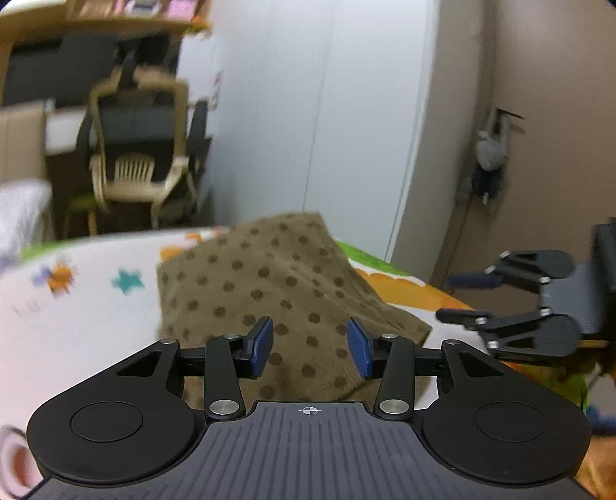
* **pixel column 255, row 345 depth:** 10.2 centimeters
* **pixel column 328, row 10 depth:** 72.4 centimeters
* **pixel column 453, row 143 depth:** 89.1 centimeters
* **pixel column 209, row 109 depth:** 132.0 centimeters
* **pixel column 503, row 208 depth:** 98.2 centimeters
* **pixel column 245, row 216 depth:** 132.6 centimeters
